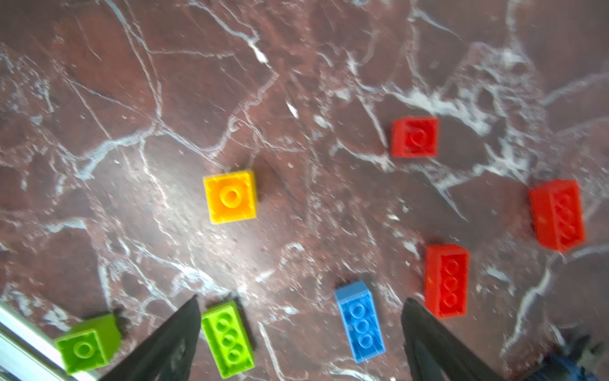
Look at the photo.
To crop away whatever lies beyond the orange brick at (230, 196), on the side opposite the blue brick at (359, 322), which edge of the image would you trim, right or left?
left

Would shifting the orange brick at (230, 196) to the left, in the camera's view, reduce its clearance from the blue brick at (359, 322)?
no

